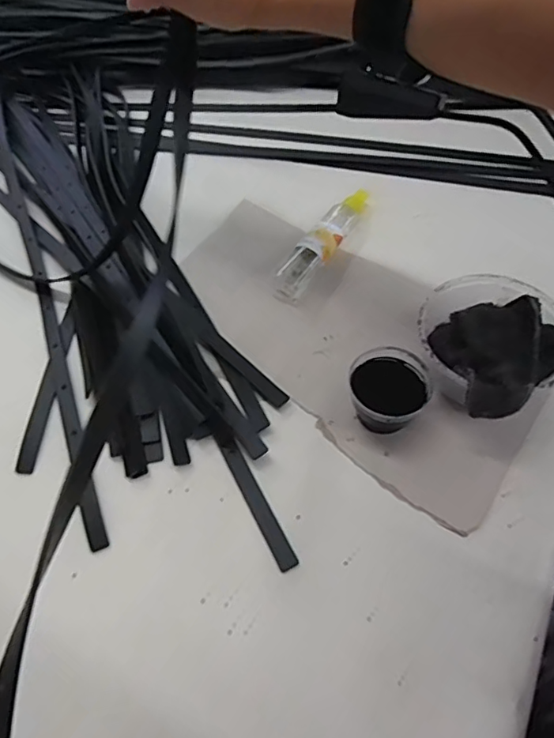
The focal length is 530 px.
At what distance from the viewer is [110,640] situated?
359 mm

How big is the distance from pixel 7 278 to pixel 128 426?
243 millimetres

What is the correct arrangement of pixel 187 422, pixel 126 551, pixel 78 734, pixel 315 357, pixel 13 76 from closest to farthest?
pixel 78 734, pixel 126 551, pixel 187 422, pixel 315 357, pixel 13 76

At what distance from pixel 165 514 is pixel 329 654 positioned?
0.503 ft

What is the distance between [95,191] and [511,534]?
0.53 metres

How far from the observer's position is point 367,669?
1.169 feet

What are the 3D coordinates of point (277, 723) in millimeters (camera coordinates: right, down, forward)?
(0, 224, 340)

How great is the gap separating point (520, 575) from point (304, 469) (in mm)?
166

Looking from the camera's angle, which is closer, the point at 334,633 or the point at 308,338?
the point at 334,633

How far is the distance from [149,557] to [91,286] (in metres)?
0.28

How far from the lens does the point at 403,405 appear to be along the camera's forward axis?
406 millimetres

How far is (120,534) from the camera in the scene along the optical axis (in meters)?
0.41

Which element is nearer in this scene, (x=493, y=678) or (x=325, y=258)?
(x=493, y=678)

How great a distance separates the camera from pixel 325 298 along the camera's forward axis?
53.4 centimetres

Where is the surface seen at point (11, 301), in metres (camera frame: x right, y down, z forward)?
(-0.273, -0.069, 0.534)

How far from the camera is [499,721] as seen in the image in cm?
33.6

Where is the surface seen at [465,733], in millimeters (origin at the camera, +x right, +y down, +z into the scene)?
(114, 222, 334)

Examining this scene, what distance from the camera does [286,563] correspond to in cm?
39.2

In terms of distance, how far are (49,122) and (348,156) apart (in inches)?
15.71

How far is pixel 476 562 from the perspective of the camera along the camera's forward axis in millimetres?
389

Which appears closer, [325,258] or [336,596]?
[336,596]

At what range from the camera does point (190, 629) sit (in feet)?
1.21

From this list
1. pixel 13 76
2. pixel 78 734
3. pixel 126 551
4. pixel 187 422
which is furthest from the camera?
pixel 13 76
